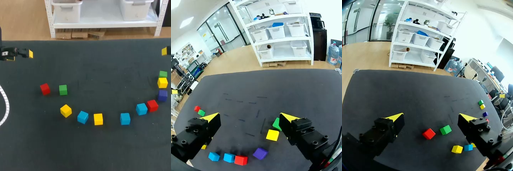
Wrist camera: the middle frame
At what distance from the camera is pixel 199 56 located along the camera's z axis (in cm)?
290.9

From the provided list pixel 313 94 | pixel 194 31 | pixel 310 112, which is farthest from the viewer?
pixel 194 31

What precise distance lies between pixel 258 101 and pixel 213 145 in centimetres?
29.0

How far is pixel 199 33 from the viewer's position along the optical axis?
2852 mm

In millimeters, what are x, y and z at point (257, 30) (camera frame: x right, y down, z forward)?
(38, -983, 1215)

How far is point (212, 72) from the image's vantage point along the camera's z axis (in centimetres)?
256.8

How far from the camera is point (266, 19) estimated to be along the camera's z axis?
0.988 m

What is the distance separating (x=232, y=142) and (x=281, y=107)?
0.229 meters

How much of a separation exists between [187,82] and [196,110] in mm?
1812

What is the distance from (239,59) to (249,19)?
133.0 cm

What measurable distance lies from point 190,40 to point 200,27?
86.9cm

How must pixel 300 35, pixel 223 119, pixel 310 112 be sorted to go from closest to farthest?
pixel 310 112, pixel 223 119, pixel 300 35

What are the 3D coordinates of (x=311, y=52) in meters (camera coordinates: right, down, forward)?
(0.978, -0.586, 1.121)

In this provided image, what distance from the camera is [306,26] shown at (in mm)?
941

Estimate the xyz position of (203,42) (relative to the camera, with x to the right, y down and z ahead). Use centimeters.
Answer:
(-282.0, -231.9, 324.0)

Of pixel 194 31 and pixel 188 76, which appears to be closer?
pixel 188 76

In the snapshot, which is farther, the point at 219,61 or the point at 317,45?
the point at 219,61

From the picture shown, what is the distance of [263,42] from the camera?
1305 mm

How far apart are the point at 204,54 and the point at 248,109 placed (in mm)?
4141

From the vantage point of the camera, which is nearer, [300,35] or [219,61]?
[300,35]

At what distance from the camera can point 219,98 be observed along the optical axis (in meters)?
0.439

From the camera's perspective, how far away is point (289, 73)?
14.98 inches

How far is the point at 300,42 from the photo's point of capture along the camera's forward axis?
4.054ft
